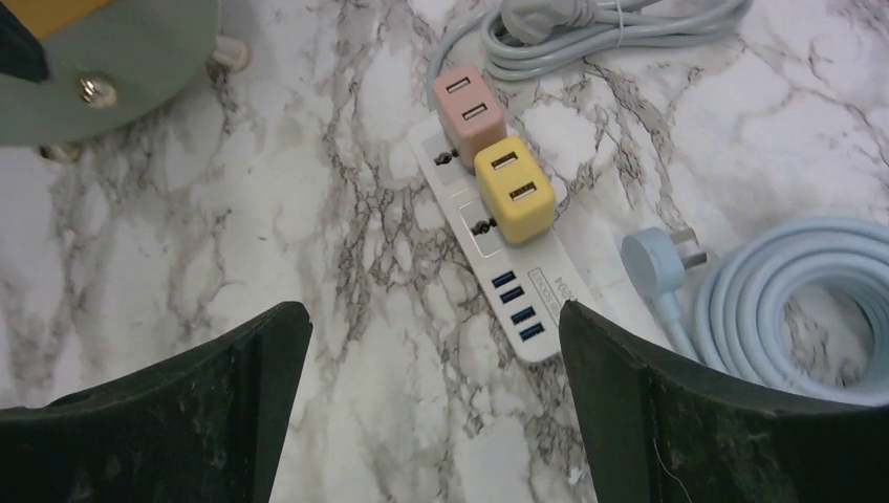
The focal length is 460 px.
From the yellow plug, is the gripper toward the left or right edge of the image? left
Vertically in the image, from the white power strip to the yellow plug: up or down? up
Considering only the image, should the white power strip be slid left or right to align with the gripper? left
